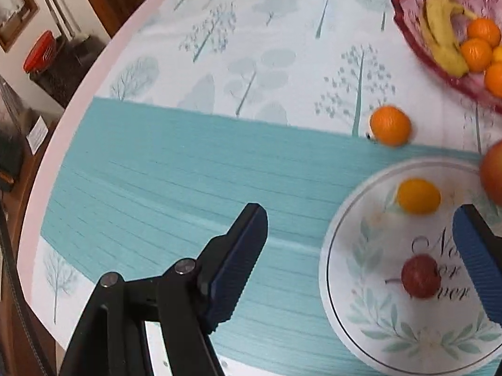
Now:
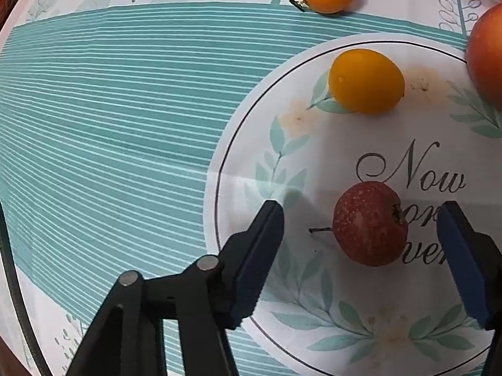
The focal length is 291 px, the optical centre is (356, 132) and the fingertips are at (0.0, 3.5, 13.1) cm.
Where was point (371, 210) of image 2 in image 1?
[423, 270]
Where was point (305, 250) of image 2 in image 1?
[382, 293]
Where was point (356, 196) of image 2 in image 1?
[414, 262]
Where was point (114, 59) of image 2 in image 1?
[233, 164]
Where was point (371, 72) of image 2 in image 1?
[420, 191]
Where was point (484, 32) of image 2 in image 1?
[489, 162]
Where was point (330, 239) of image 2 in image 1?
[397, 286]
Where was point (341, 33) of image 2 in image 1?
[400, 159]
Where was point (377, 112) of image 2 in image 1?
[423, 213]
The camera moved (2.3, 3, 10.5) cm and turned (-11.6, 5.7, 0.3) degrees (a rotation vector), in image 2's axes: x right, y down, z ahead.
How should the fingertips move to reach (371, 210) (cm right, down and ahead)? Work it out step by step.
Match in image 1: (423, 270)
Lens distortion: too large to triangulate
Estimated depth ~ 10.8 cm
Right of the camera = (x - centre x) * depth / focal length = (371 - 356) * 10.8 / 291 = 0.6 cm
Down from the camera = (y - centre y) * depth / focal length = (210 - 132) * 10.8 / 291 = 2.9 cm
Offset = (right, down, depth) - fingertips = (0.6, 2.9, 10.8) - (0.0, 3.5, 13.1) = (0.6, -0.6, -2.3) cm
Between the fingers? maybe
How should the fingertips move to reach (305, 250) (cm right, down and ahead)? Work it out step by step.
Match in image 1: (382, 293)
Lens distortion: too large to triangulate
Estimated depth ~ 12.8 cm
Right of the camera ~ -2.4 cm
Down from the camera ~ 5.5 cm
Offset = (right, down, depth) - fingertips = (-2.4, 5.5, 12.8) - (0.0, 3.5, 13.1) = (-2.4, 2.0, -0.3) cm
Between the fingers? no
